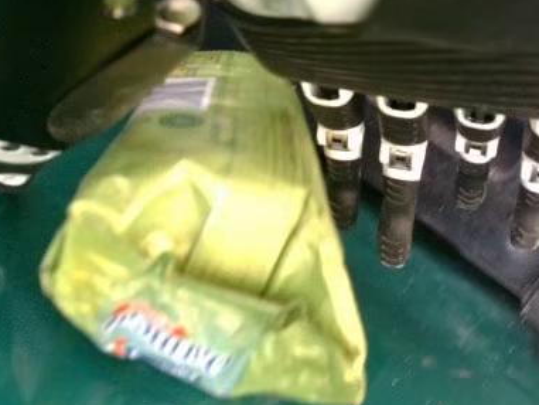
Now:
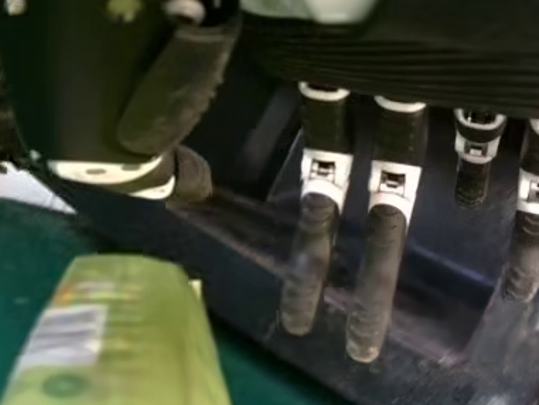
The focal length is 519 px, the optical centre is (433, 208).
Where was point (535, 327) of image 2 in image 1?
out of view
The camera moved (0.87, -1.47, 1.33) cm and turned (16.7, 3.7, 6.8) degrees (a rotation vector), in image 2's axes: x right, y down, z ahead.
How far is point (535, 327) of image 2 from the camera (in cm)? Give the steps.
Same point in image 1: out of view, so can't triangulate
Depth by eye ≈ 20.2 cm
